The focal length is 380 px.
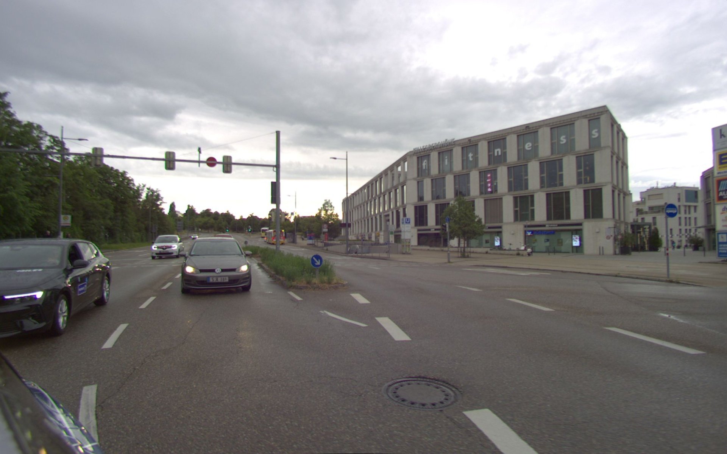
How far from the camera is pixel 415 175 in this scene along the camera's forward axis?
6240 centimetres

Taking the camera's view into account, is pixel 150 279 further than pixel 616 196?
No

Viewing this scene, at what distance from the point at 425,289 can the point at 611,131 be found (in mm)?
46557

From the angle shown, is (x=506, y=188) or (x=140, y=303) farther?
(x=506, y=188)

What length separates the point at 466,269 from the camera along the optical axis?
932 inches

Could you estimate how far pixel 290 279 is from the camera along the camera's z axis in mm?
11368

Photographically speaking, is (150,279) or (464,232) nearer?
(150,279)

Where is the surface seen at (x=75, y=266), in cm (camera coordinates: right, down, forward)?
(-566, 79, 756)

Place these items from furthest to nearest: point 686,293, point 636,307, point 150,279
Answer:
point 150,279
point 686,293
point 636,307

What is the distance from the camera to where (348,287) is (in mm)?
11520

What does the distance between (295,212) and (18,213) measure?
48289 millimetres

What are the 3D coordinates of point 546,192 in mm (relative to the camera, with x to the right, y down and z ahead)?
(23455, -4017, 46878)

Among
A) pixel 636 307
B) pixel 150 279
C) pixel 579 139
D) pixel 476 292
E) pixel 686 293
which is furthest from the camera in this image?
pixel 579 139

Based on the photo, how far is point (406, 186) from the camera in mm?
63570

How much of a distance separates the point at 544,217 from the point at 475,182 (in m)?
10.7

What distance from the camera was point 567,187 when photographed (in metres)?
45.1

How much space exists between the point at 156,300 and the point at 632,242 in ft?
153

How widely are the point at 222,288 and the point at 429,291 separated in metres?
5.95

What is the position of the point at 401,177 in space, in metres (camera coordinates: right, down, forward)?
(7.73, -8.27, 66.31)

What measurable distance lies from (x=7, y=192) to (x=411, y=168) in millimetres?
49844

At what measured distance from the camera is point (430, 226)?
59.7 m

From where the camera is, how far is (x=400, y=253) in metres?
41.1

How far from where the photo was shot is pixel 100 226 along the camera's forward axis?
49.2 metres
